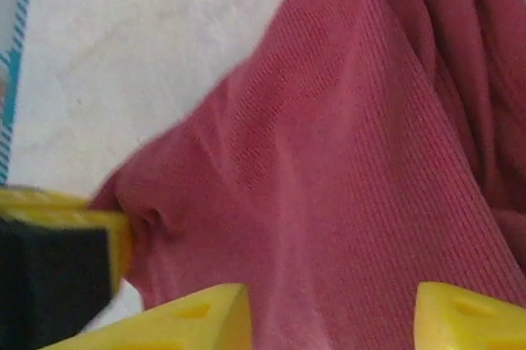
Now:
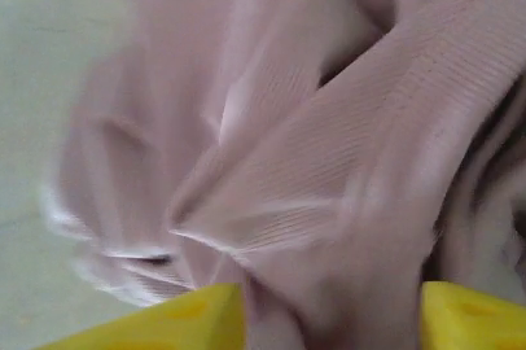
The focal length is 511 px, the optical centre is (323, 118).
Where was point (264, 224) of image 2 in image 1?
out of view
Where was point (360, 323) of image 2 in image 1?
out of view
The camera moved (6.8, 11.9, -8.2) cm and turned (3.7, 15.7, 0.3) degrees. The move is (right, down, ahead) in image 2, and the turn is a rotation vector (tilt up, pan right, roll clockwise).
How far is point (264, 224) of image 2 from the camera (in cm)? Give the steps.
Match in image 1: out of view, so can't triangulate
Depth ≈ 14.4 cm
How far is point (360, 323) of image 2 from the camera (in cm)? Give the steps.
Match in image 1: out of view, so can't triangulate
Depth ≈ 14.4 cm
